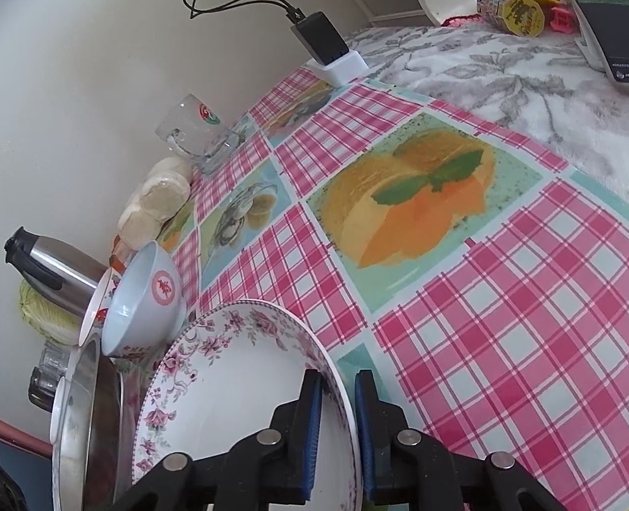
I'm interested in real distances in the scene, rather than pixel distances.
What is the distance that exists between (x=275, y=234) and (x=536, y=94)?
217 mm

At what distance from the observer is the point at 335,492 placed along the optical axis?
0.293 ft

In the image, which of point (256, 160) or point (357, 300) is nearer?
point (357, 300)

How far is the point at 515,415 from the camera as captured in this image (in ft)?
0.252

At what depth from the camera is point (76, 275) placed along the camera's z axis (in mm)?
468

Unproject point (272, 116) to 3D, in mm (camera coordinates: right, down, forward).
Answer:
(-63, -205, 414)

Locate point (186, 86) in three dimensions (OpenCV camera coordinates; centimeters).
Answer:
(-26.1, -35.1, 51.5)

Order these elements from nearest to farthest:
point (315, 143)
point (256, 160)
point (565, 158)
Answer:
point (565, 158)
point (315, 143)
point (256, 160)

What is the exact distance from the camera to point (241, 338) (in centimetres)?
16.5

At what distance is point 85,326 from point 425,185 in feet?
1.453

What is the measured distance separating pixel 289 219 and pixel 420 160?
0.102 meters

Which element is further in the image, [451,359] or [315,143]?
[315,143]

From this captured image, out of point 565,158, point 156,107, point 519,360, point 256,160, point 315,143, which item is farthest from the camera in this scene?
point 156,107

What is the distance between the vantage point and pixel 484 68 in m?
0.192

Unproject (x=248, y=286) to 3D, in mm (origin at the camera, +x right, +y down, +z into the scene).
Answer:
(-48, 22, 216)

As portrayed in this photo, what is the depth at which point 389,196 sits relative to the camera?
6.91 inches

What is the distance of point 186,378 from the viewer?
0.179 meters

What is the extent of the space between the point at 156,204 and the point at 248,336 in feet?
1.193

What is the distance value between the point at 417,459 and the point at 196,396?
159 millimetres

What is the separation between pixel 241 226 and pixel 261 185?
0.159 feet

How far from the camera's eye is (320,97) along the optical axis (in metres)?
0.341

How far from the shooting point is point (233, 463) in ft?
0.197

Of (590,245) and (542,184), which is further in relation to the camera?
(542,184)
